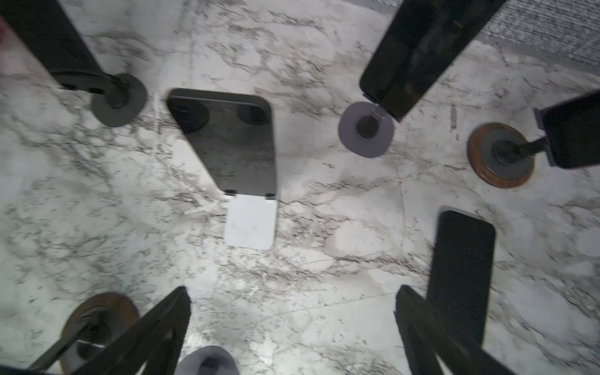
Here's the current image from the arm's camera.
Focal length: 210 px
(1) Would the phone at pixel 463,249 have to move leftward in the picture to reach its centre?
Solution: yes
(2) Pushing it toward the image centre, which direction does the dark stand at pixel 65,43 go: right or left?
Solution: right
(3) After a pan to centre the dark stand at pixel 65,43 that goes twice as far as needed, on which side of centre does the dark stand at pixel 65,43 end up, left or right?
Solution: right
